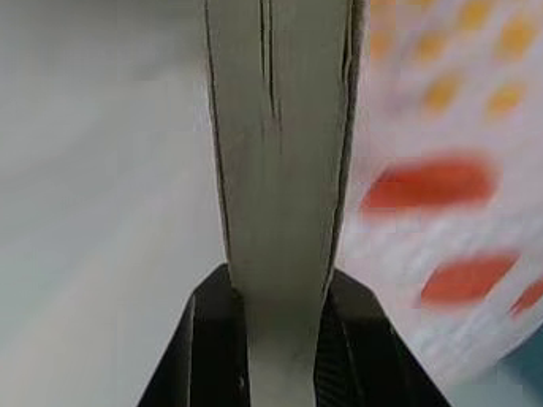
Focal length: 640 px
> Tell me the distance from the viewpoint to the surface at (526, 30). Answer in meters. Answer in JSON.
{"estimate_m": 0.271}
> I'd like the distance from the camera to the book at (287, 65). Answer in meters. Answer in JSON.
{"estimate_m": 0.074}
> Estimate depth: the surface at (326, 3). Answer in meters. Answer in JSON.
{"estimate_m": 0.071}
> Can you tell me which is farther away, the surface at (429, 87) or the surface at (241, 325)? Answer in JSON.
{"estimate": "surface at (429, 87)"}
> Compute the depth of the surface at (375, 84) in camera coordinates. Answer in meters. Answer in JSON.
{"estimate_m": 0.305}
